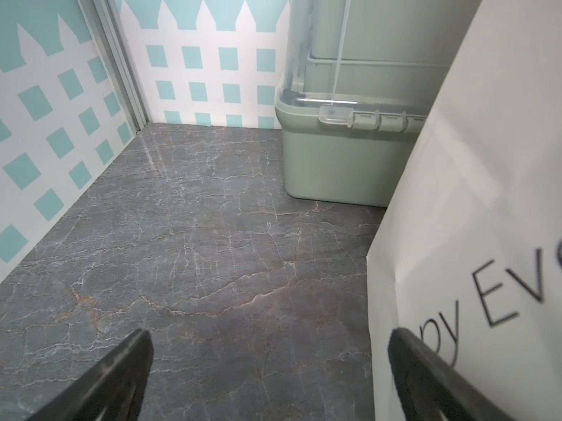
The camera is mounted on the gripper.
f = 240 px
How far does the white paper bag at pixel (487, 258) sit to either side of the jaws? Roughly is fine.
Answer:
Estimate: 3 inches to the right.
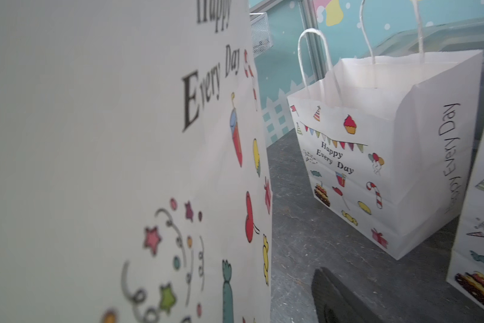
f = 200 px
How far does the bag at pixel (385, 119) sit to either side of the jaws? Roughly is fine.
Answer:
Estimate: 7 inches to the right.
